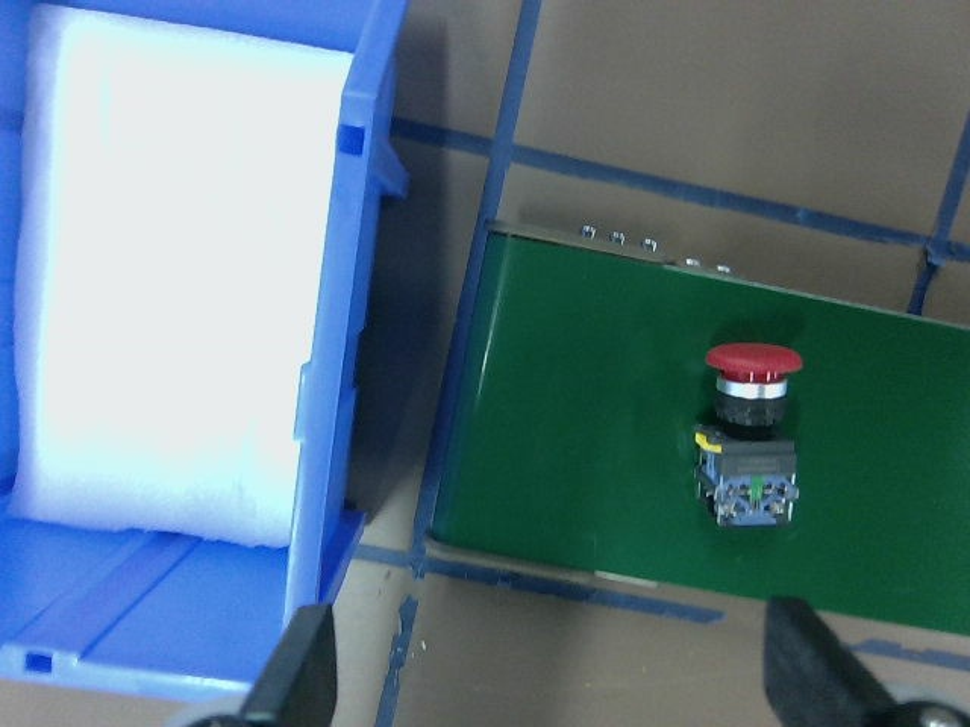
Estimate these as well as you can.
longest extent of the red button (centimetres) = 4.1
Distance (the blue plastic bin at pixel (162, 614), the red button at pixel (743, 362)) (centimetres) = 27.6
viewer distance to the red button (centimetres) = 30.7
